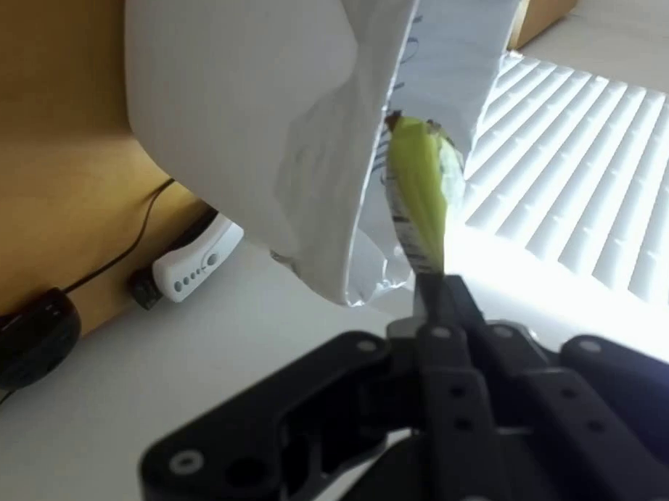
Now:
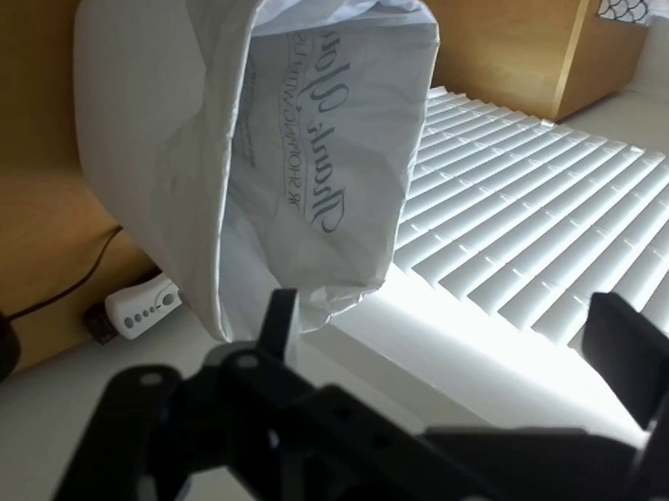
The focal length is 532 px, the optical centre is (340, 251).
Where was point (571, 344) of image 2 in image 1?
[594, 273]
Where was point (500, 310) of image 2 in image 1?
[527, 246]
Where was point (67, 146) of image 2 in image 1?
[112, 108]
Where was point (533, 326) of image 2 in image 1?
[559, 259]
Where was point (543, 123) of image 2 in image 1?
[512, 54]
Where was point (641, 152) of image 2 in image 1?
[605, 82]
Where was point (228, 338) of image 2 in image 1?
[352, 302]
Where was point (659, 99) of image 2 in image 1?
[601, 24]
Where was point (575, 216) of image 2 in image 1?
[565, 149]
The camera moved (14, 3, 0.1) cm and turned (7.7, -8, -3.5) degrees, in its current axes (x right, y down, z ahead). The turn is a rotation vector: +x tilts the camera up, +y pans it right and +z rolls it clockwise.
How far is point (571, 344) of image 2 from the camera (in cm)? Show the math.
In image 1: (594, 273)
Lens distortion: small
With the camera's turn undone = (594, 273) rotated by (-7.7, 8, 3.5) degrees = (694, 370)
Parallax in x = 694 - 571 = 123 px
Pixels from centre = 694 - 340 = 354 px
Depth = (focal length * move right - pixels from centre * move ahead) / parallax = (532 * 14 - 354 * 0.1) / 123 = (7448 - 35.4) / 123 = 7412.6 / 123 = 60.3 cm
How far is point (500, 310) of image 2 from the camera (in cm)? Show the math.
In image 1: (527, 246)
Lens distortion: small
With the camera's turn undone = (527, 246) rotated by (-7.7, 8, 3.5) degrees = (615, 335)
Parallax in x = 615 - 500 = 115 px
Pixels from centre = 615 - 340 = 275 px
Depth = (focal length * move right - pixels from centre * move ahead) / parallax = (532 * 14 - 275 * 0.1) / 115 = (7448 - 27.5) / 115 = 7420.5 / 115 = 64.5 cm
